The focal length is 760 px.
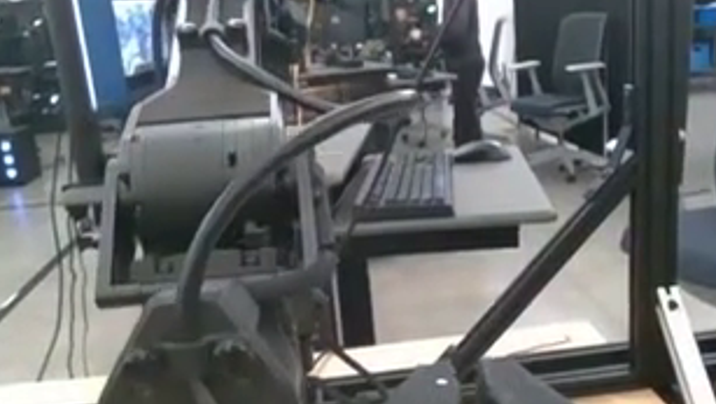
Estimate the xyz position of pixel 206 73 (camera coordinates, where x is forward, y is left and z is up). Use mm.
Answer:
(346, 67, 57)

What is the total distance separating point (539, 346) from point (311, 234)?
61.0 cm

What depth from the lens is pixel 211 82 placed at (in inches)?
13.32

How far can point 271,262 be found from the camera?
0.274m

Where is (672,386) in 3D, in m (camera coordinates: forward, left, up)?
(0.714, -0.307, -0.180)

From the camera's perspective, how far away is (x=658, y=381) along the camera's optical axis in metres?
0.724

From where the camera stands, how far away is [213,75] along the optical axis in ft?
1.131

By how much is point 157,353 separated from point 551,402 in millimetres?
143

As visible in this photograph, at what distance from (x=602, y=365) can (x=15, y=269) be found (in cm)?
436.4

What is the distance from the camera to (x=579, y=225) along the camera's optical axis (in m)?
0.702

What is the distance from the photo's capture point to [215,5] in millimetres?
400

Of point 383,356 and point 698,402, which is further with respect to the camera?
point 383,356

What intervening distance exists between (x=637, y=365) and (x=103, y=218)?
608mm

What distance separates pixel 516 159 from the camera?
1.628 m

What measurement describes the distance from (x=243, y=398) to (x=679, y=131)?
586 millimetres

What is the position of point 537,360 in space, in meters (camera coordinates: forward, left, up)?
(0.778, -0.189, -0.167)

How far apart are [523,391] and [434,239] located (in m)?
1.112

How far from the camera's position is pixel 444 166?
149.2 centimetres

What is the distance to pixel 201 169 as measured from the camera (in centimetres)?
27.8
